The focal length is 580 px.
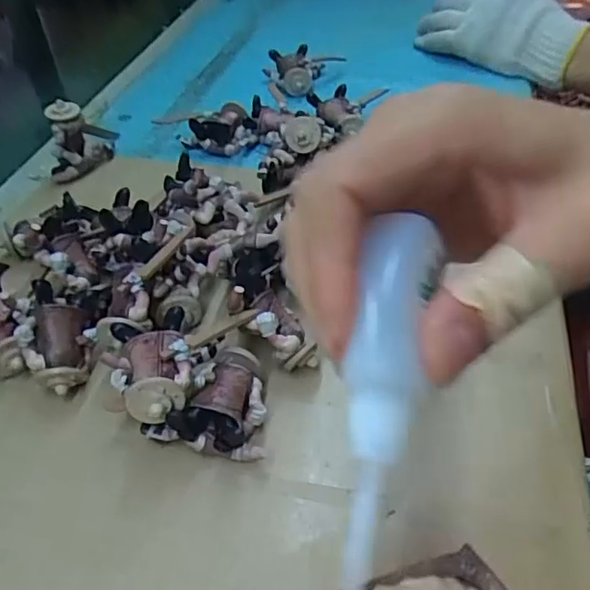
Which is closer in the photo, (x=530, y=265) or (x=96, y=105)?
(x=530, y=265)

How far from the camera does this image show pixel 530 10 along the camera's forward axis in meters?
0.58

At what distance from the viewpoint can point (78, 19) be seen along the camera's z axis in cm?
132.1

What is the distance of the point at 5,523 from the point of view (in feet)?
0.88

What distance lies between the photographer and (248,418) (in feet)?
0.97

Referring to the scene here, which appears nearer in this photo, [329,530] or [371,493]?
[371,493]

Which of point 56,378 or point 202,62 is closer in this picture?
point 56,378

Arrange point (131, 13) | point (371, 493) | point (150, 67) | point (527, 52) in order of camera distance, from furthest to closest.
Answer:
point (131, 13) > point (150, 67) > point (527, 52) > point (371, 493)

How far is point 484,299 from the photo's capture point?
14.5 centimetres

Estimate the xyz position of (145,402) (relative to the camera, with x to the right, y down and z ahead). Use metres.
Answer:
(-0.069, 0.050, 0.268)

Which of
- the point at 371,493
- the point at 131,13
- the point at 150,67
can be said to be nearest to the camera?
the point at 371,493

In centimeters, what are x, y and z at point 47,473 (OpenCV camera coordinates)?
(-12.3, 8.9, 28.8)

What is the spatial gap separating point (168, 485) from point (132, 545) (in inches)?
1.27

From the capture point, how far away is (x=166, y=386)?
269 millimetres

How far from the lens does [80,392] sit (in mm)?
324

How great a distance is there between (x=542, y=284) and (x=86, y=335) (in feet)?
0.84

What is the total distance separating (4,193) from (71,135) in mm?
73

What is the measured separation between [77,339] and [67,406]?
3.8 cm

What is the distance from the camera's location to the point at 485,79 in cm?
60.0

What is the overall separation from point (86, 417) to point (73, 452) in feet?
0.08

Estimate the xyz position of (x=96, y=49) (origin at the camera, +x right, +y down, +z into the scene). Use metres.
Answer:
(-0.476, -0.590, 1.389)

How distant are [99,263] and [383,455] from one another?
274mm

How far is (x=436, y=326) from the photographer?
14.6 centimetres
